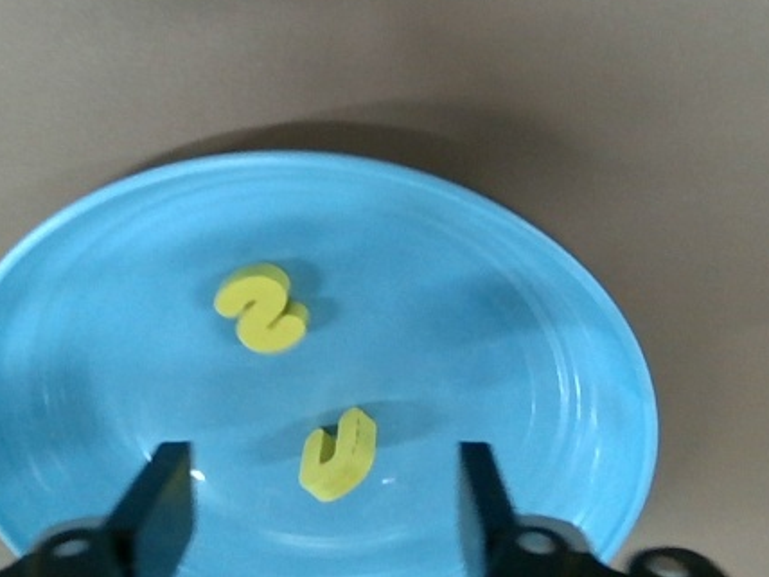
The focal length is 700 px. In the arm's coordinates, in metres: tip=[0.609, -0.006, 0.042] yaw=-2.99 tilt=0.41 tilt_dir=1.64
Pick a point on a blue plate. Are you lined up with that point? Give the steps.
Blue plate: pixel (460, 328)
Spot straight below the gripper: (336, 359)
Gap right in the image ≈ 0.035 m
Gap up in the image ≈ 0.011 m
Image right, in the arm's axes = (cos(yaw), sin(yaw)) = (cos(-2.99), sin(-2.99)) = (-0.989, -0.151)
Image up, in the arm's axes = (-sin(yaw), cos(yaw)) = (0.151, -0.989)
Move = gap right × image right + gap up × image up = 0.035 × (-0.989, -0.151) + 0.011 × (0.151, -0.989) = (-0.033, -0.016) m
Target = tip + move = (0.609, -0.006) + (-0.033, -0.016) = (0.576, -0.022) m
Length of the move = √((-0.033)² + (-0.016)²) = 0.037 m
Lined up (within 0.02 m)? 0.037 ≥ 0.02, so no
